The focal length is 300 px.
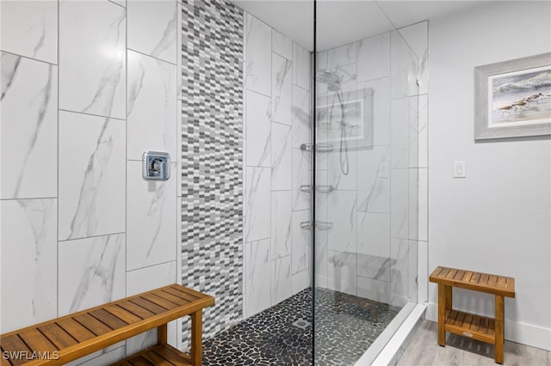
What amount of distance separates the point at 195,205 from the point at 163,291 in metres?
0.57

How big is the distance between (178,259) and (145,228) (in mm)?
321

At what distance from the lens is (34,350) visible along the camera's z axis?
3.54 ft

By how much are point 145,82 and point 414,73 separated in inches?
81.2

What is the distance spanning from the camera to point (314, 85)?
1.46 meters

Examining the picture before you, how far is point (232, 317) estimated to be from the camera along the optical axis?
2.29 metres

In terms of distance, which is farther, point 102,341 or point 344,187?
point 344,187

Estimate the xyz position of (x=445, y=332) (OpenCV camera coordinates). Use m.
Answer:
(1.22, 1.07, 2.14)

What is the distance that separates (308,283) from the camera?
10.0 feet

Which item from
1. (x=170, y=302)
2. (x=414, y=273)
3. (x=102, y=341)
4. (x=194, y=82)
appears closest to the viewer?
(x=102, y=341)

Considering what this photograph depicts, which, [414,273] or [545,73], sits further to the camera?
[414,273]

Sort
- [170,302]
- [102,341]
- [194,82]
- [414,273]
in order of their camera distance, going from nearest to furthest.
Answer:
[102,341]
[170,302]
[194,82]
[414,273]

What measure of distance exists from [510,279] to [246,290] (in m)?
1.92

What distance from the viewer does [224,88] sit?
222cm

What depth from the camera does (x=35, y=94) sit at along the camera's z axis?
131 centimetres

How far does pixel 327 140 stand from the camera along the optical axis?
1502mm

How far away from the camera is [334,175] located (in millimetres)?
1535

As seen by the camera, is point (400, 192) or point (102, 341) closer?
point (102, 341)

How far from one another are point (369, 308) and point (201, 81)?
6.04ft

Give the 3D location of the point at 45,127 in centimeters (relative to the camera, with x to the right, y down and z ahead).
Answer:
(-103, -25, 134)

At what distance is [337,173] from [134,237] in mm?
1178

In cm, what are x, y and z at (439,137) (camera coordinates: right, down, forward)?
(135, -37, 245)

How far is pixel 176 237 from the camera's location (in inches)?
74.6
